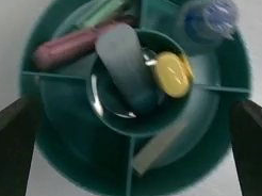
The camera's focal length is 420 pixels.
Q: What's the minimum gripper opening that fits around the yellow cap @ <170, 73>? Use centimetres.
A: 1.8 cm
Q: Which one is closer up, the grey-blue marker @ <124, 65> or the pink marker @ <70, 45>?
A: the grey-blue marker
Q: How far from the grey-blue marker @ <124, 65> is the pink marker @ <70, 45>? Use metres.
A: 0.059 m
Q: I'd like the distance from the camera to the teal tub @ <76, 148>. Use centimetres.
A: 30.7 cm
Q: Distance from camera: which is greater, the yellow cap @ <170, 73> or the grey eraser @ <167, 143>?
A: the grey eraser
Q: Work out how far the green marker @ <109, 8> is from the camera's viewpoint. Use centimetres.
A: 30.7 cm
